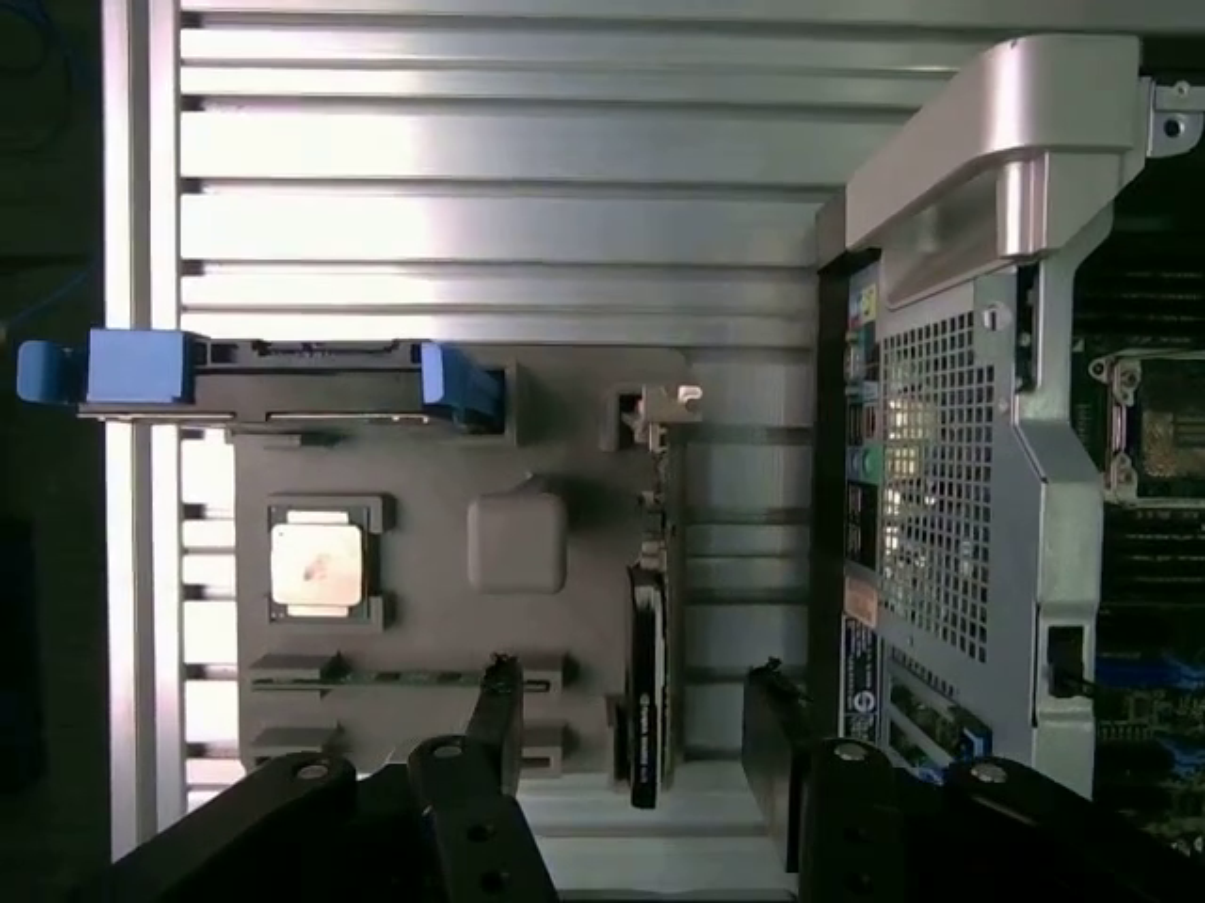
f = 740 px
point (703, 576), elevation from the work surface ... 0cm
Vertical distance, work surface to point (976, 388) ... 13cm
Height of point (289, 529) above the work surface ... 2cm
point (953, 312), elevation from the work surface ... 12cm
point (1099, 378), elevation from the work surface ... 2cm
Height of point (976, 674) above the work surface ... 14cm
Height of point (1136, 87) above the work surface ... 17cm
